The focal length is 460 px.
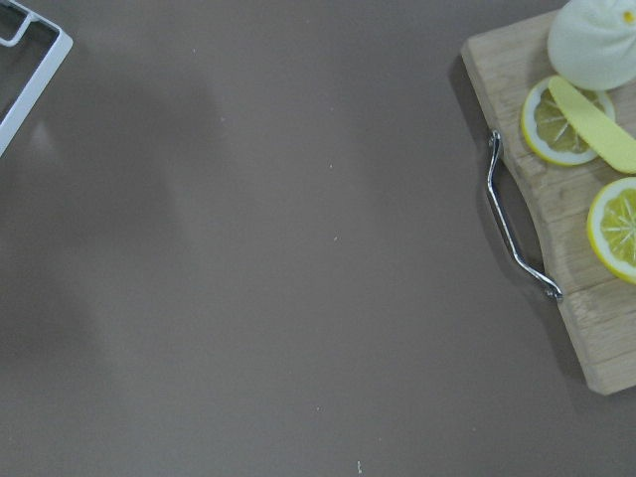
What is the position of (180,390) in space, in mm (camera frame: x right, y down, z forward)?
(-86, 93, 289)

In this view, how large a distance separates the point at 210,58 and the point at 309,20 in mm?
71

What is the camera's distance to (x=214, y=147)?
11.92 inches

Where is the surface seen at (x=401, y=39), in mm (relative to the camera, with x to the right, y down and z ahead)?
(56, -135, 309)

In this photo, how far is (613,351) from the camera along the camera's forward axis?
10.75 inches

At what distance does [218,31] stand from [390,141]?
0.450 feet

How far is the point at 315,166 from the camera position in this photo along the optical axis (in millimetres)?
301

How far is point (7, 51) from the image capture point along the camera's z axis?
308 millimetres

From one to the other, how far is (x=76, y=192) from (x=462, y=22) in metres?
0.279

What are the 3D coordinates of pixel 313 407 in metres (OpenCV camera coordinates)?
(-0.003, 0.104, 0.288)

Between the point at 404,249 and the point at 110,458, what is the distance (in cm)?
22.5

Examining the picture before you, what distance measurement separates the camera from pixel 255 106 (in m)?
0.305

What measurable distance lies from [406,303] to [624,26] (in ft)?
0.651

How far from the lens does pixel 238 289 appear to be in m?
0.294

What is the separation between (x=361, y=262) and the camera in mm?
295

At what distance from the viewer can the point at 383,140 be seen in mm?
302

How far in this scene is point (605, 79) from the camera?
0.267m

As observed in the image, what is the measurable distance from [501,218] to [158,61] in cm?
24.7
